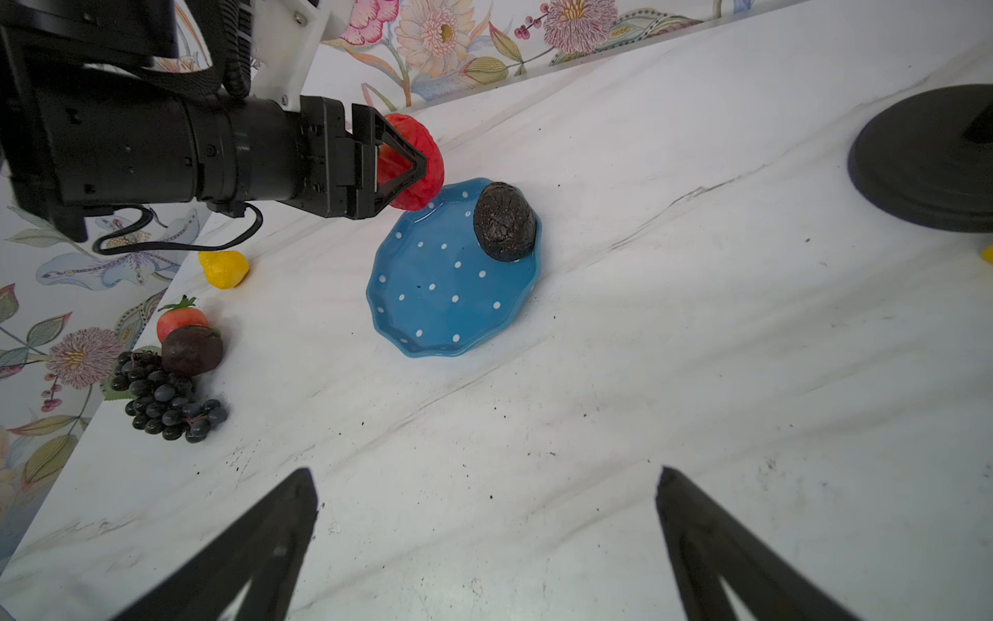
> Looking at this frame, how far are the fingertips from the shallow blue polka-dot dish at (430, 301) in millimetres? A rough figure will do. Spell it out.
two hundred seventy-five millimetres
